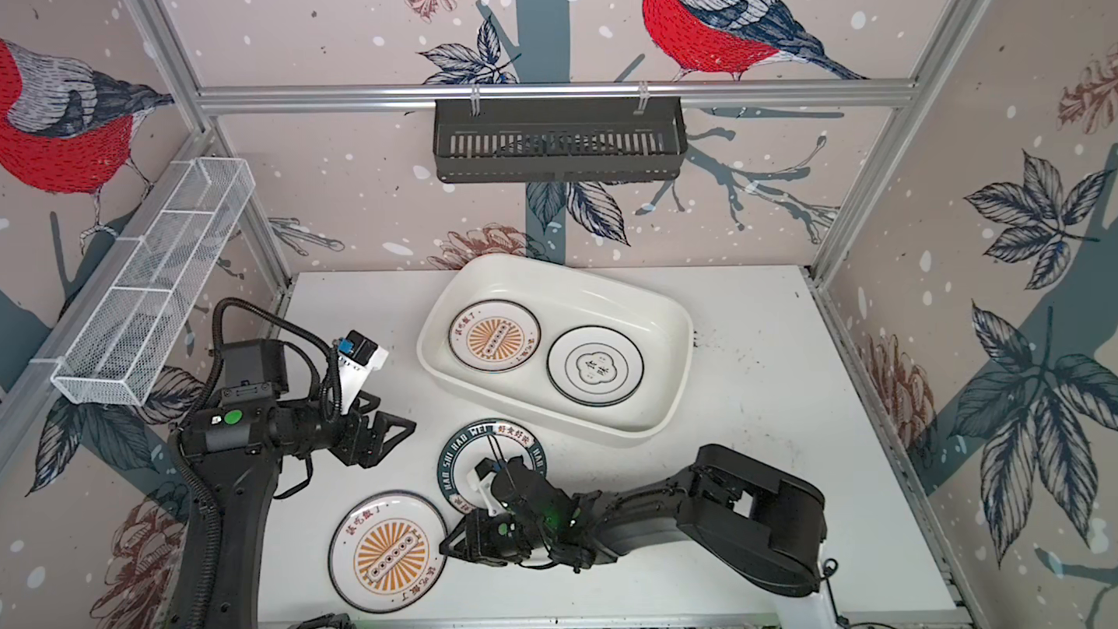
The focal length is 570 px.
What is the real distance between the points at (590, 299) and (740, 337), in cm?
30.5
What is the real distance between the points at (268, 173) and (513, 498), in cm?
79.0
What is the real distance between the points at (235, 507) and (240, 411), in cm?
9.8
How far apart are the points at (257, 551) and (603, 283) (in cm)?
79.0
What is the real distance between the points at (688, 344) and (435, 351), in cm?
46.9
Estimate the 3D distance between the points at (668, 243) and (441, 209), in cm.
49.1
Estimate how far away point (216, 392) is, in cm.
58.0
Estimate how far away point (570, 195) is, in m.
1.137
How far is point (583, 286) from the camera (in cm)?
111.8
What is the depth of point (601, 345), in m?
1.103
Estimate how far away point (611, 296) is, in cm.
111.4
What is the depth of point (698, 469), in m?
0.557
